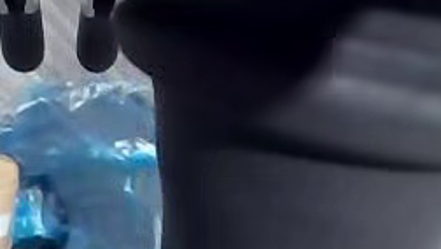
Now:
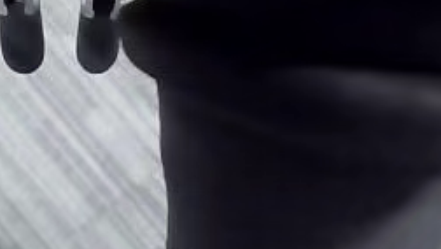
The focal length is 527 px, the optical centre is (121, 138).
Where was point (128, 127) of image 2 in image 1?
out of view
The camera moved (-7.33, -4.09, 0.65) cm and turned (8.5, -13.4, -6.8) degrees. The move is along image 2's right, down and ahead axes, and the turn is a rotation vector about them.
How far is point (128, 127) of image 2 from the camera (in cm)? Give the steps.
In image 1: out of view, so can't triangulate
Estimated depth ≈ 63.6 cm
